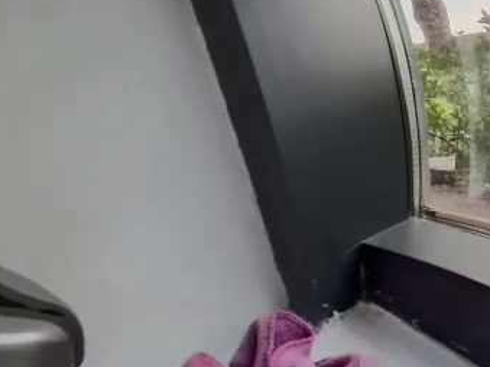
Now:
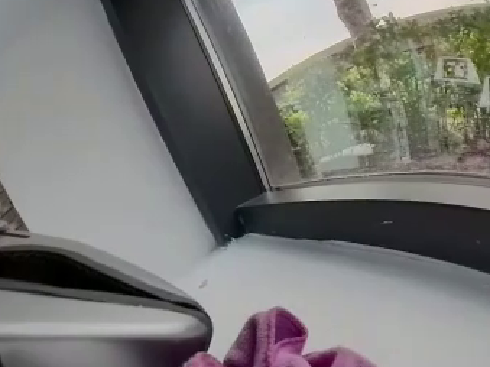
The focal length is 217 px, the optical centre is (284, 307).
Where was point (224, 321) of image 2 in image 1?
out of view
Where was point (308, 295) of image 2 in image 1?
out of view
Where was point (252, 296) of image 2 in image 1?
out of view
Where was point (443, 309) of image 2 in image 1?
out of view
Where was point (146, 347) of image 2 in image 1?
on the gripper
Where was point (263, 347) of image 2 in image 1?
on the gripper
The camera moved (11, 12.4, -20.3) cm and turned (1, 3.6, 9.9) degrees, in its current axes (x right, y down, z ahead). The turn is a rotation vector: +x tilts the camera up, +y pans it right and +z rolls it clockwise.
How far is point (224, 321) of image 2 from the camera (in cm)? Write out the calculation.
In image 1: out of view, so can't triangulate
Depth ≈ 21.4 cm
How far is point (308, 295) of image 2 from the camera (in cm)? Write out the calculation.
In image 1: out of view, so can't triangulate
Depth ≈ 19.5 cm
